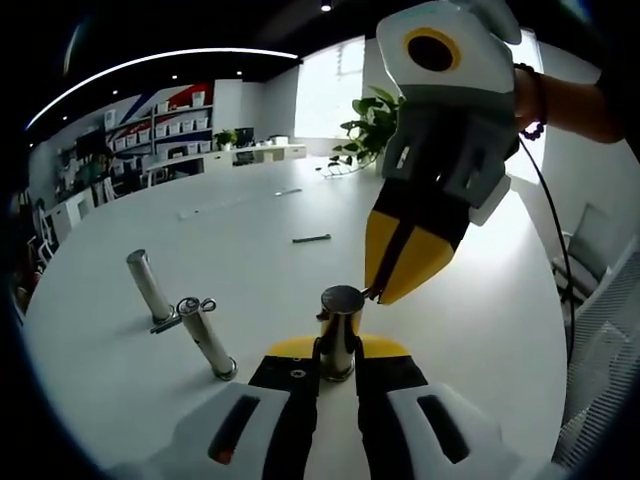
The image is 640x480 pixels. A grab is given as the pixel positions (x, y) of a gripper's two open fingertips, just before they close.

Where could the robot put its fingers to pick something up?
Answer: [[177, 331], [249, 356]]

